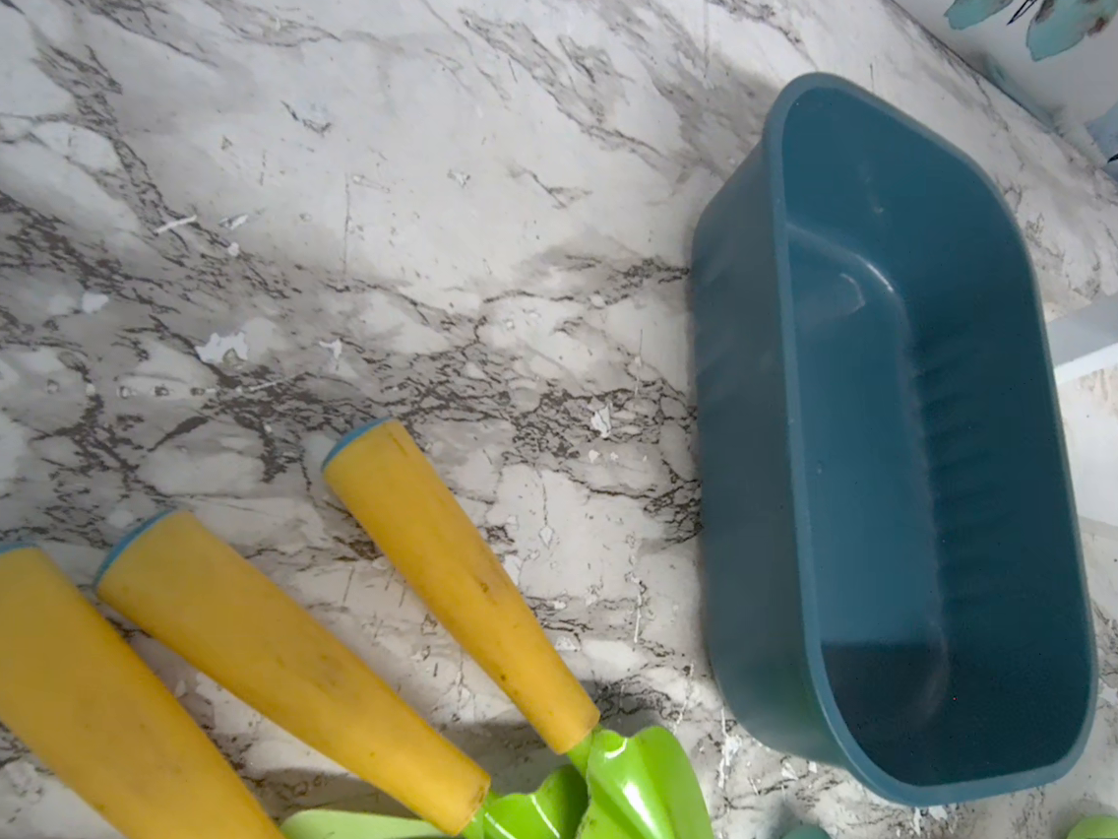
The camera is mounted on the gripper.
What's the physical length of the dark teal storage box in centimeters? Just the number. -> 23.6
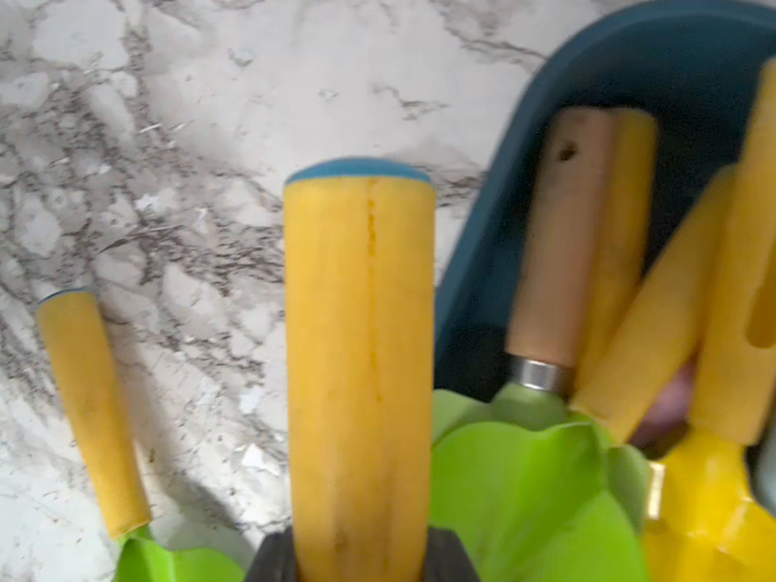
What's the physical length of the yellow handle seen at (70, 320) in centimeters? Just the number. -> 9.8
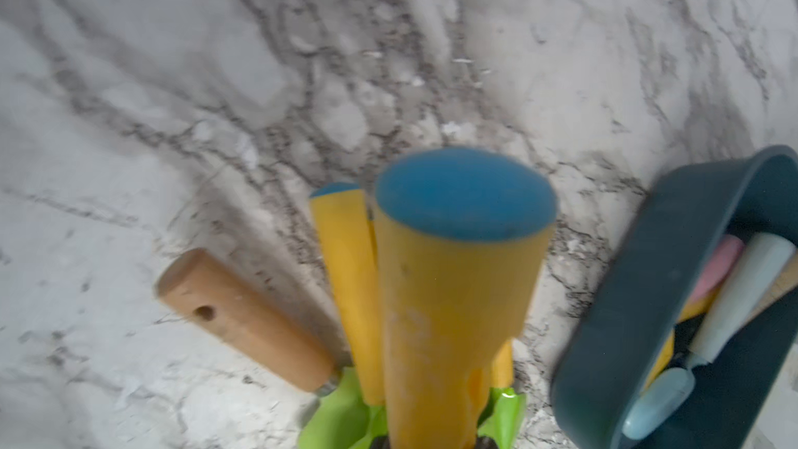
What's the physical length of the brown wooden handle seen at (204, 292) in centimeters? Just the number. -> 8.1
